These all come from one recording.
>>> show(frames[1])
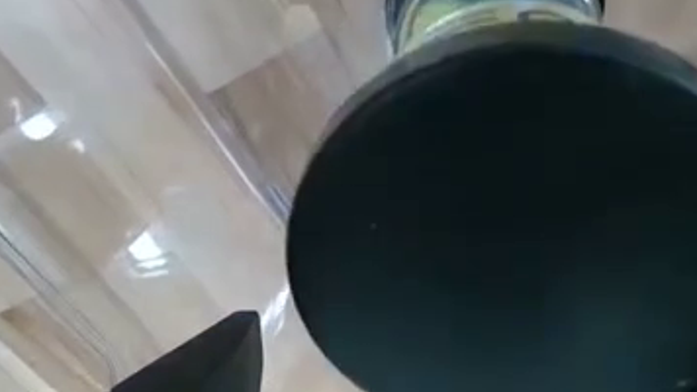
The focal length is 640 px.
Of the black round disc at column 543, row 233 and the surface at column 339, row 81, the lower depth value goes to the black round disc at column 543, row 233.
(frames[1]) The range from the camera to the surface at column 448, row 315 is 0.06 m.
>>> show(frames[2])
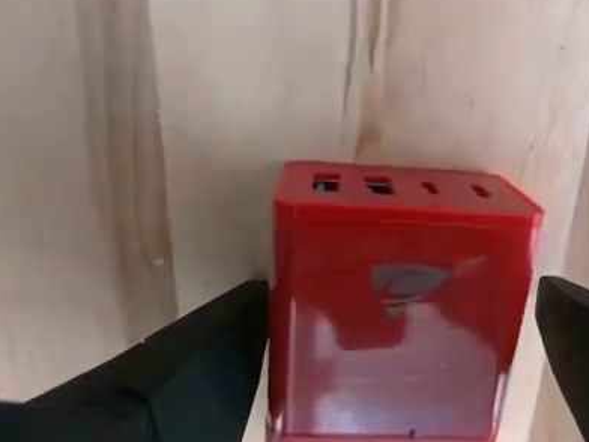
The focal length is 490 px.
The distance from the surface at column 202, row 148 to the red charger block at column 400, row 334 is 0.05 m.
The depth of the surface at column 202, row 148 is 0.09 m.
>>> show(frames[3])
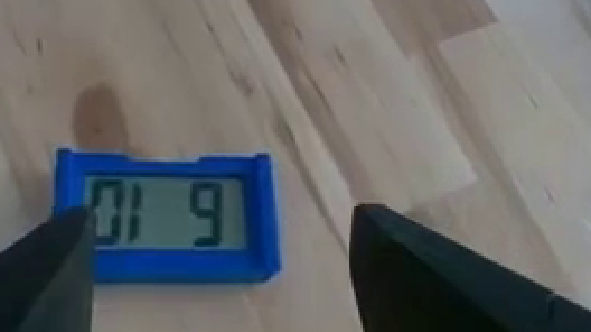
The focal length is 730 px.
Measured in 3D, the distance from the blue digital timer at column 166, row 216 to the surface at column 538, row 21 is 0.17 m.
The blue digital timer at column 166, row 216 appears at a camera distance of 0.20 m.
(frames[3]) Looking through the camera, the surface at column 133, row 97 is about 0.22 m away.
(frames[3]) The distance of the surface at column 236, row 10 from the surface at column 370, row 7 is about 0.05 m.
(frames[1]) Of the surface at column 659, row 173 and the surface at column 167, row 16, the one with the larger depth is the surface at column 167, row 16.
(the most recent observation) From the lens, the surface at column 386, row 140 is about 0.25 m away.
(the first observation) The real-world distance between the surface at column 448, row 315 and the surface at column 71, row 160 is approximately 0.15 m.
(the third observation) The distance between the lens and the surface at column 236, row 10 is 0.25 m.
